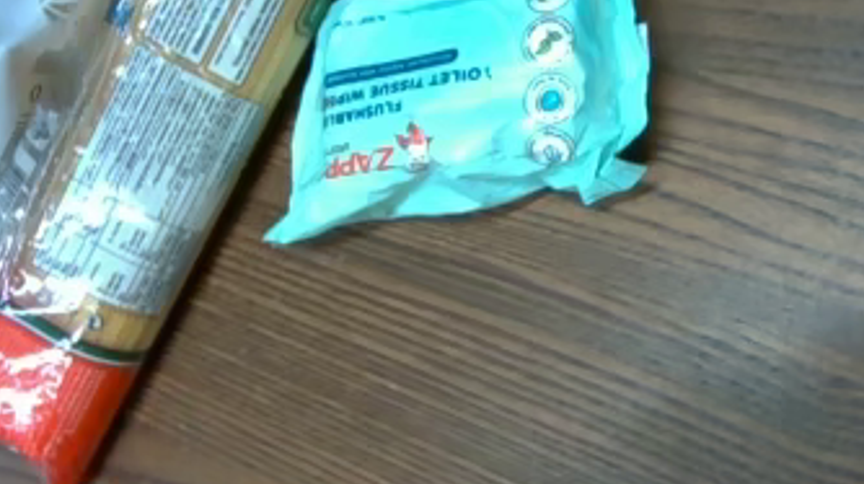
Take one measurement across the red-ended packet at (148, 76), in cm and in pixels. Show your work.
Real span ≈ 6.2 cm
Edge pixels: (77, 39), (259, 134)
Apparent span = √((259 − 77)² + (134 − 39)²) = 205 px
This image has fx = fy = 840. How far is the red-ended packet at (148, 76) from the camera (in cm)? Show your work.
Depth = focal length × real span / apparent span = 840 × 6.2 / 205 = 25.4 cm
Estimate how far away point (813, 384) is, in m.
0.223
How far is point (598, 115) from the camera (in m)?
0.222
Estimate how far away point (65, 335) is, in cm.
27.4
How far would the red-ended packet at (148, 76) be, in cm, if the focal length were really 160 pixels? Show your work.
Depth = focal length × real span / apparent span = 160 × 6.2 / 205 = 4.8 cm
